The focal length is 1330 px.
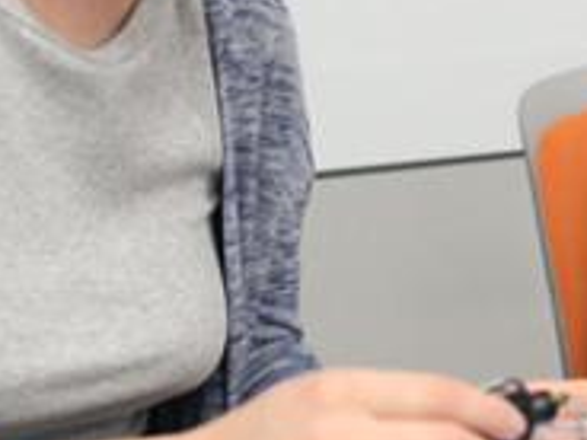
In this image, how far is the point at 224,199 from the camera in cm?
103

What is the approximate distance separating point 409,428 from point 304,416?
0.05m

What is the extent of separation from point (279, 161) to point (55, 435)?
0.91 feet

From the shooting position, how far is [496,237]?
2.17m

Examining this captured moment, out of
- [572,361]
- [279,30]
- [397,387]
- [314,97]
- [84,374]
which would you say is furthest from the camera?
[314,97]

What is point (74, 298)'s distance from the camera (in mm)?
918

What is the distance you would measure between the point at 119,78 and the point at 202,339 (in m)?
0.20

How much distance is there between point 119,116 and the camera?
0.96m

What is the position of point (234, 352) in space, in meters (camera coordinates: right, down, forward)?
(-0.04, 0.10, 1.05)

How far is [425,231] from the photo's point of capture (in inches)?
83.2

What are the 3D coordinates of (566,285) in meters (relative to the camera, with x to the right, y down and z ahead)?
(0.27, 0.07, 1.32)

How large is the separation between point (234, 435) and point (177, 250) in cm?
37

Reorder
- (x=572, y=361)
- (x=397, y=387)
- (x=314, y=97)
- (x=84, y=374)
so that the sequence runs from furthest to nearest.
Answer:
1. (x=314, y=97)
2. (x=572, y=361)
3. (x=84, y=374)
4. (x=397, y=387)

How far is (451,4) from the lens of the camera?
207cm

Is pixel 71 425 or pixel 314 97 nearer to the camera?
pixel 71 425

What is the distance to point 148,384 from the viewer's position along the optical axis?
0.97 m

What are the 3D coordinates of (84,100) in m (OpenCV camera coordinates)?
(-0.14, -0.08, 0.94)

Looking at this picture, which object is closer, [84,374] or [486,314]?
[84,374]

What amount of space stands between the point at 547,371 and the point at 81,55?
4.89 feet

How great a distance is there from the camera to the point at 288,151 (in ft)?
3.56

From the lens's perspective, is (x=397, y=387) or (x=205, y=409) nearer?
(x=397, y=387)

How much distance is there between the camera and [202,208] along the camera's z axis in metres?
1.03

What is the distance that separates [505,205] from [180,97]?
1231 mm
